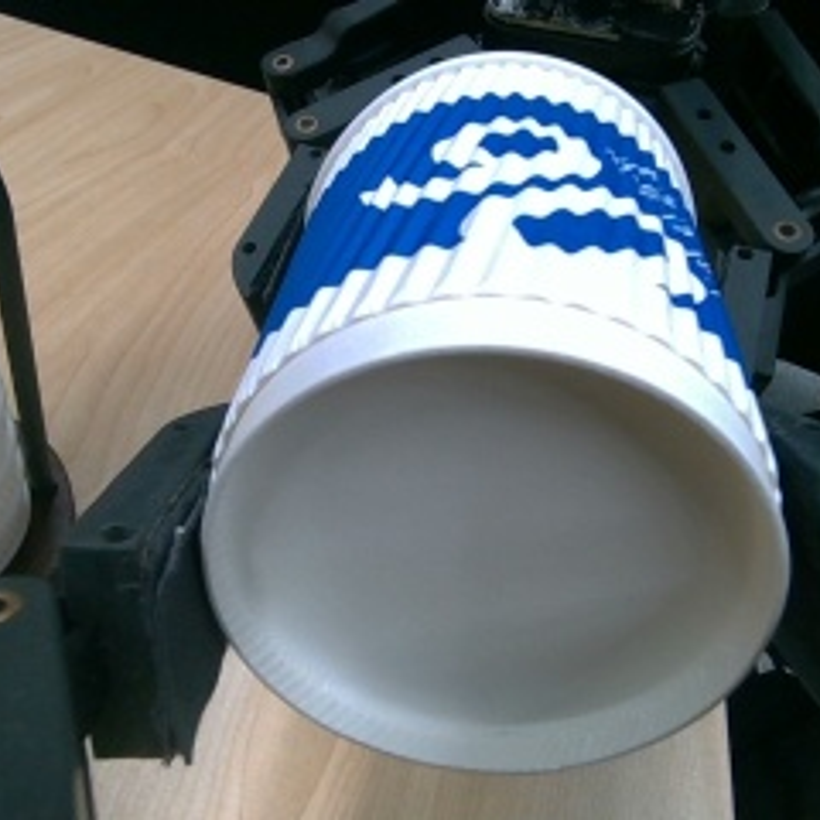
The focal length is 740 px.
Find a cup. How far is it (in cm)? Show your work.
Pixel: (497, 538)
Opposite edges: (205, 507), (734, 345)
Size in the image = √((734 − 205)² + (507 − 345)²) = 553 px
Actual size ≈ 5.5 cm
Depth = focal length × actual size ÷ size in the image = 740 × 5.5 ÷ 553 = 7.4 cm
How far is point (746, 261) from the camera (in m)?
0.14
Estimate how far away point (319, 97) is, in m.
0.17
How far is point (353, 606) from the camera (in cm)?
7.9
